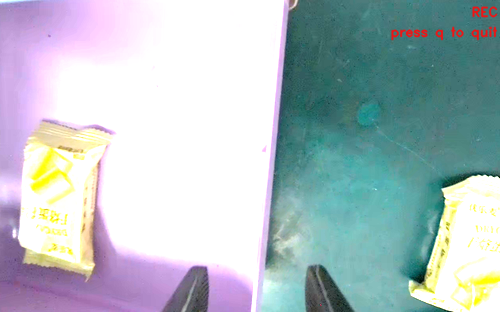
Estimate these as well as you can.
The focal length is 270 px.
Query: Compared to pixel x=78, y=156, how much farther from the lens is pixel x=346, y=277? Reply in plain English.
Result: by 2.8 centimetres
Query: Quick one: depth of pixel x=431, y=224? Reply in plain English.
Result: Maybe 17.9 centimetres.
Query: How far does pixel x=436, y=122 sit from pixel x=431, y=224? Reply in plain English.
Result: Looks like 6.2 centimetres.
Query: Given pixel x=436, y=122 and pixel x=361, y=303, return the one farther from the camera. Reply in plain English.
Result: Pixel x=361, y=303 is further away.
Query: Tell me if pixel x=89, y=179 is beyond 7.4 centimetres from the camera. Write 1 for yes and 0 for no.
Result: 1
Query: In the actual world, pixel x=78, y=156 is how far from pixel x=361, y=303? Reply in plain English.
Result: Somewhere around 20.8 centimetres.
